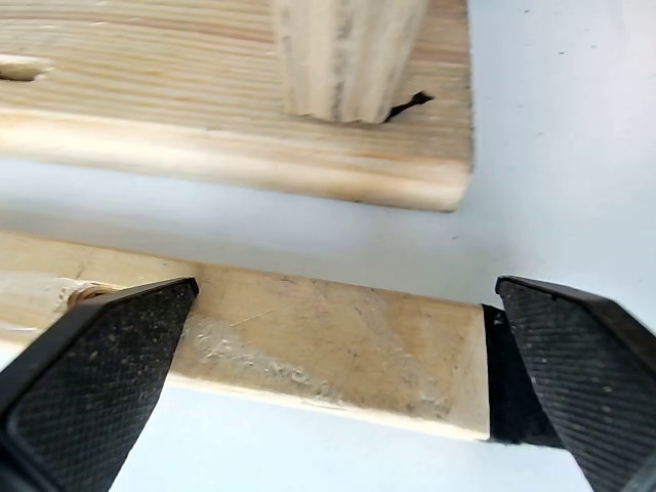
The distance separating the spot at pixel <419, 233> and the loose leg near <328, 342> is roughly 5.5 centimeters.
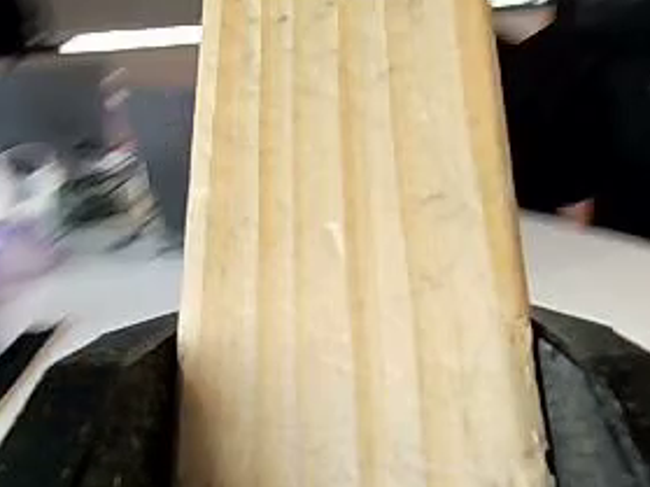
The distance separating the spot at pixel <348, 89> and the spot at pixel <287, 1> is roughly 1.7 centimeters.
